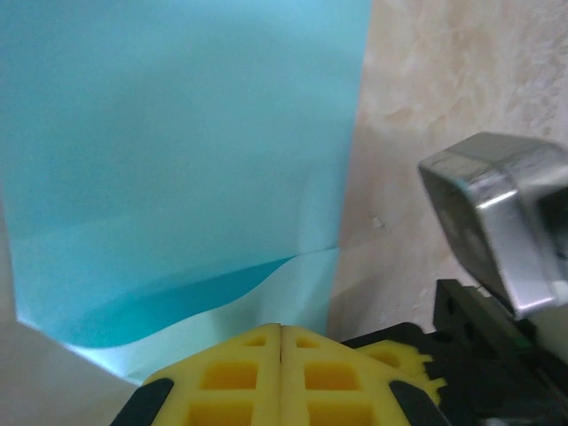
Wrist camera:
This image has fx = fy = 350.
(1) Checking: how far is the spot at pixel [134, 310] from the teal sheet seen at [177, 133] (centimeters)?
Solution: 4.3 centimeters
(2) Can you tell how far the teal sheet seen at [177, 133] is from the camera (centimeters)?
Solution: 8.2 centimeters
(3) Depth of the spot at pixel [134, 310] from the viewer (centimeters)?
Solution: 8.3 centimeters
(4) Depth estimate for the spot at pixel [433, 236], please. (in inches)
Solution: 7.9 inches
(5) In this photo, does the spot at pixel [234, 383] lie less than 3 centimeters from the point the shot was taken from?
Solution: No
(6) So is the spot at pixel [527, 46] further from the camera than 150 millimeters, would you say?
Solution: Yes
